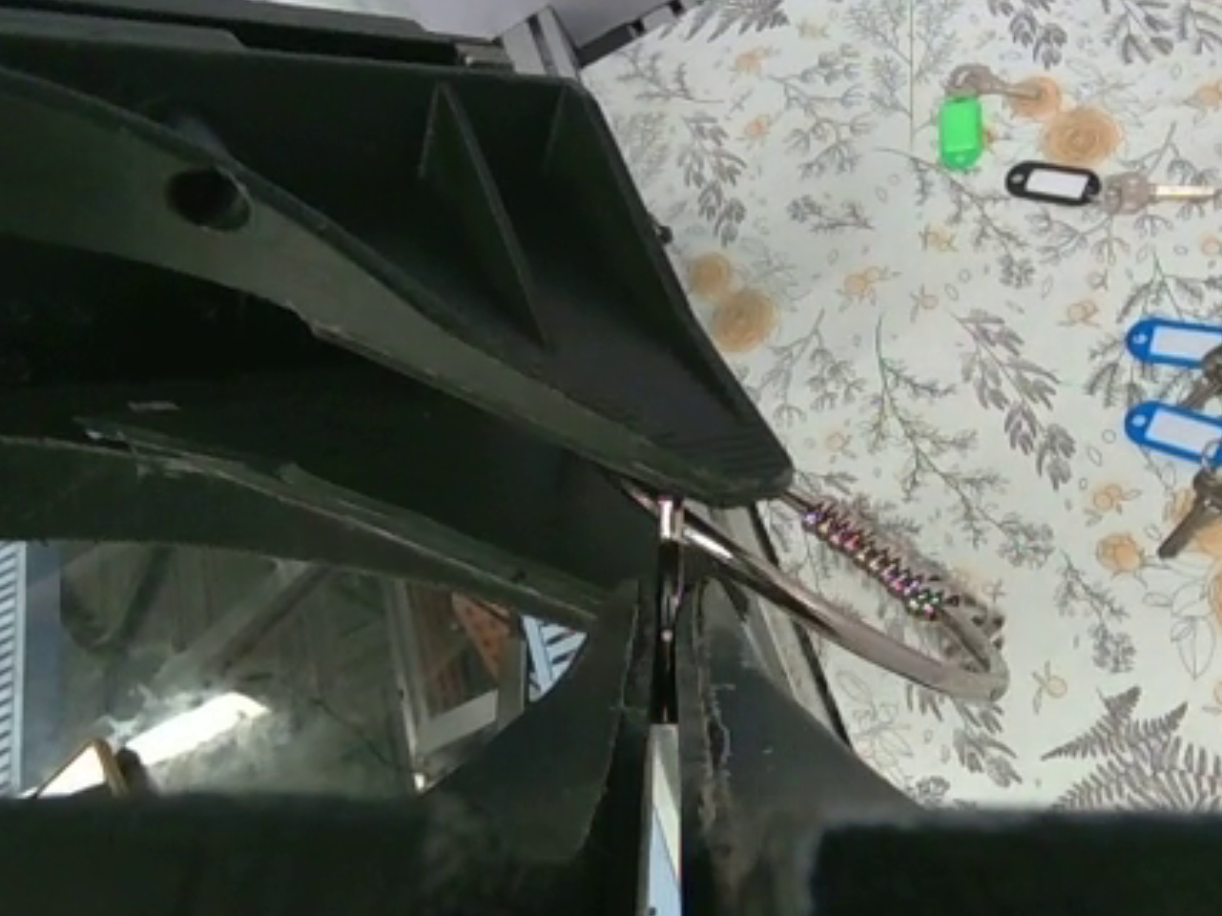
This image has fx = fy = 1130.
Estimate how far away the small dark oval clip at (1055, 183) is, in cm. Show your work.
True size: about 4.7 cm
Endpoints: (1009, 176), (1099, 191)
Size in the image = sqrt((1099 - 1009)^2 + (191 - 176)^2) = 91 px
Distance = focal length * true size / size in the image = 1130 * 4.7 / 91 = 58.4 cm
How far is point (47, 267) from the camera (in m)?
0.152
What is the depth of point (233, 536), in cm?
16.7
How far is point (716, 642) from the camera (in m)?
0.114
